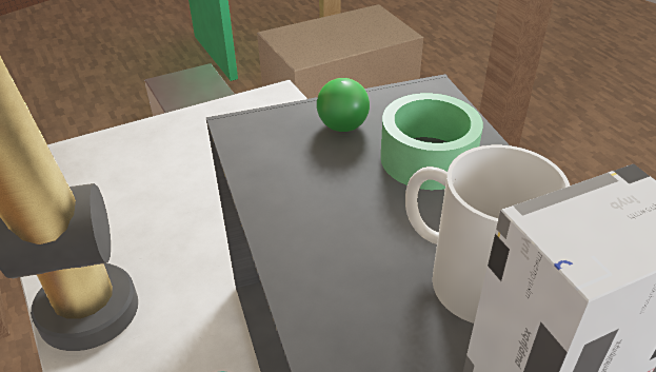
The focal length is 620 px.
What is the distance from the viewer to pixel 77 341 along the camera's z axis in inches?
31.32

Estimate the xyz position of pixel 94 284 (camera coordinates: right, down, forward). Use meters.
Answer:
(-0.289, 0.122, 0.791)

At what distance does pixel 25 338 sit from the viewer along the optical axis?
1863 mm

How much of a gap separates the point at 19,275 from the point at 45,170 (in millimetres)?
163

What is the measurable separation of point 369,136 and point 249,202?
0.158m

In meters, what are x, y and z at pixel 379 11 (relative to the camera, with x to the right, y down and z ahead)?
(0.226, -0.758, 2.702)

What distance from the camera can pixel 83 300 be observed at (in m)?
0.792

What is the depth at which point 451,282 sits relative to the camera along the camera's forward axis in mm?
470

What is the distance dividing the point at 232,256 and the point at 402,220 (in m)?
0.338

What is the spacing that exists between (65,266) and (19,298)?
1.422m

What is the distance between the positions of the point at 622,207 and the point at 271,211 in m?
0.333

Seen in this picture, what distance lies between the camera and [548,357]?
31.8cm

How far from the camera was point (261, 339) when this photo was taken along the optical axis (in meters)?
0.810

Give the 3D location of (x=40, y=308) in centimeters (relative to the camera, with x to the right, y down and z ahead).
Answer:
(-36.7, 15.7, 82.2)

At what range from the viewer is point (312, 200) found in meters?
0.591

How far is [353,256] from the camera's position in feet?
1.755

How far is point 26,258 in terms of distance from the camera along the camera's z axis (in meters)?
0.714
